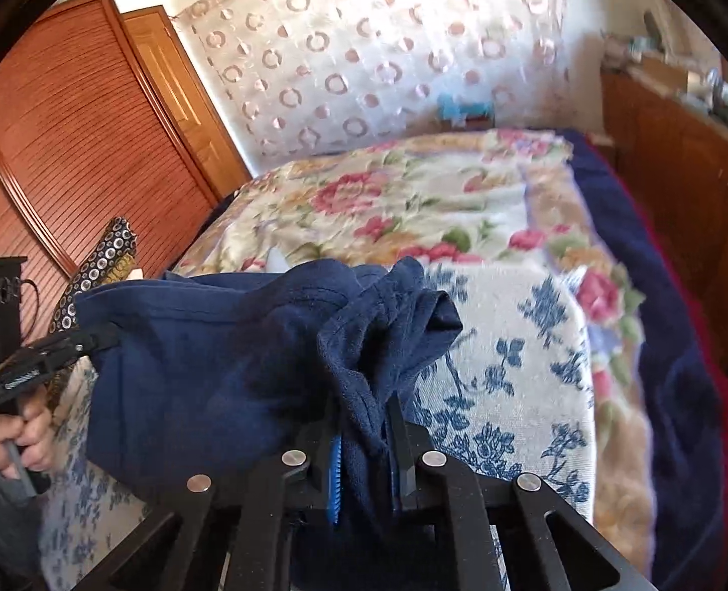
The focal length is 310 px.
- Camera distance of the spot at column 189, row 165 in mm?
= 1116
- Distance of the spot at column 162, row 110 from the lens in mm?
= 941
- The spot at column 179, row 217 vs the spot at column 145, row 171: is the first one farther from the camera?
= Yes.
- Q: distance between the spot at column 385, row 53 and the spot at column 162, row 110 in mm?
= 940
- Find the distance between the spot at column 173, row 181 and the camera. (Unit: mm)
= 1027
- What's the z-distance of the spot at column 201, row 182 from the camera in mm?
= 1181
